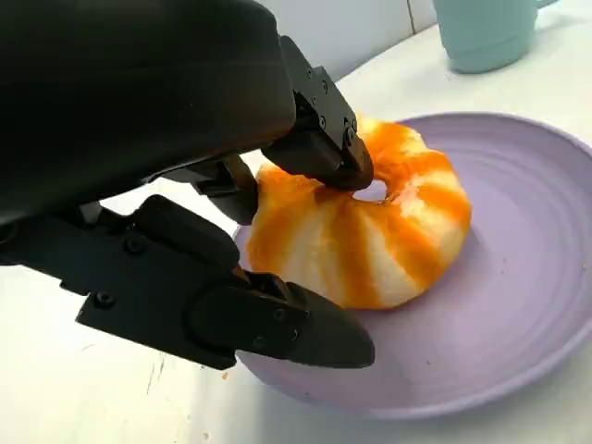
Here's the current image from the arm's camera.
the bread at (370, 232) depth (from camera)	6.1 inches
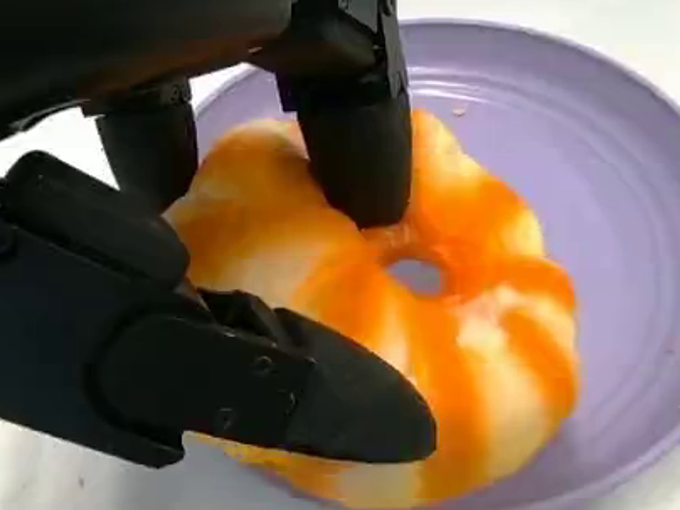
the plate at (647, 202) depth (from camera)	9.2 inches
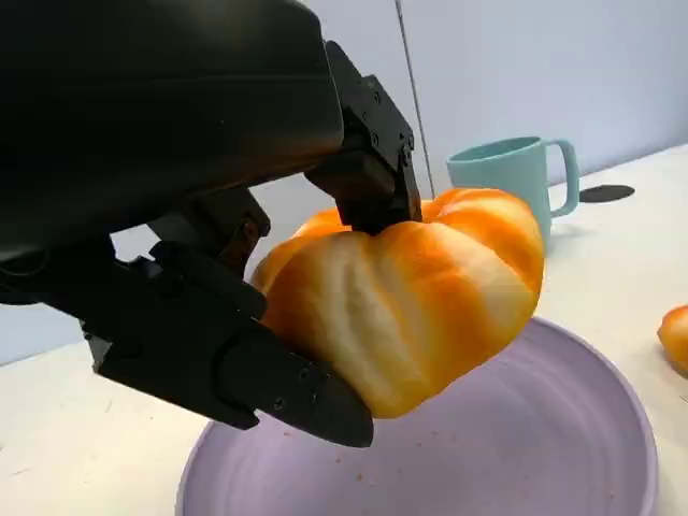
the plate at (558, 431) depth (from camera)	7.3 inches
